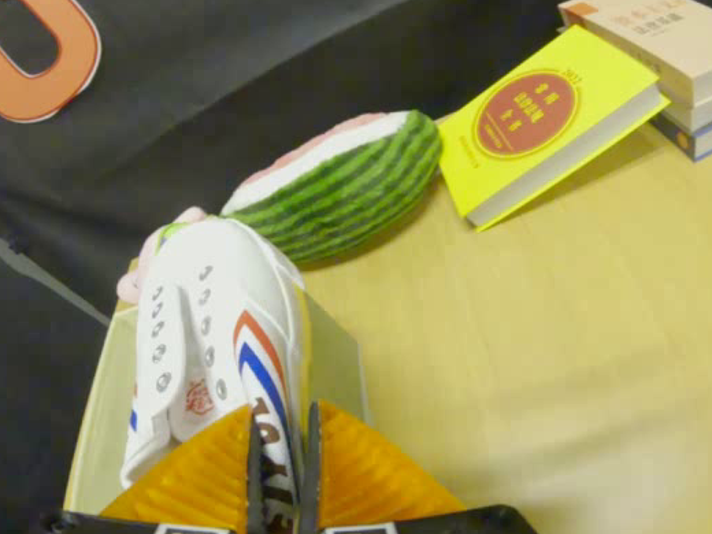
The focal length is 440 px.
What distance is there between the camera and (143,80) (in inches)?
22.79

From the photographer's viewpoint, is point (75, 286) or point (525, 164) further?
point (75, 286)

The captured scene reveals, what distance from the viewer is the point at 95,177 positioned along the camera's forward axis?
2.273ft

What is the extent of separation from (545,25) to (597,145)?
15.41 inches

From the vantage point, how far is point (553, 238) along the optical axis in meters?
0.430

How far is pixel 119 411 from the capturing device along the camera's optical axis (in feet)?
1.065

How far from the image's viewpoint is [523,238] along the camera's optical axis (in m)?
0.450

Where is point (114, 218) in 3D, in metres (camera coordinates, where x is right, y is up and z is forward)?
(-0.471, 0.104, 0.768)

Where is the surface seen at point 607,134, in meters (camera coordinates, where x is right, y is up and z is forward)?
(0.262, 0.142, 0.374)

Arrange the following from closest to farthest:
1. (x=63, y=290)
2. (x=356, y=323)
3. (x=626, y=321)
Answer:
1. (x=626, y=321)
2. (x=356, y=323)
3. (x=63, y=290)

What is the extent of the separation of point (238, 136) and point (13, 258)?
2.168ft

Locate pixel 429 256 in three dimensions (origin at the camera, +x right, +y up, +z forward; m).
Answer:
(0.083, 0.012, 0.494)

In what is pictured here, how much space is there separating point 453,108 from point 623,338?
20.73 inches

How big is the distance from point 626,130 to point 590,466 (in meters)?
0.353

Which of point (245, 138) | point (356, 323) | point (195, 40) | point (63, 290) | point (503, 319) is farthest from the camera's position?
point (63, 290)

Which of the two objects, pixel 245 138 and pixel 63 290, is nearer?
pixel 245 138

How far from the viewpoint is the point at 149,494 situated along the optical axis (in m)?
0.085

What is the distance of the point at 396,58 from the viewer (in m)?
0.613

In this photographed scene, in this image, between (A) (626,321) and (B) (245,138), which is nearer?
(A) (626,321)

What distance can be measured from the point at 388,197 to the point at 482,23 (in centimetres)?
40.9

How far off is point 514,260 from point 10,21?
0.856 m

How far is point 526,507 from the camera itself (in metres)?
0.273

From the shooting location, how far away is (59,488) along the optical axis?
718 mm
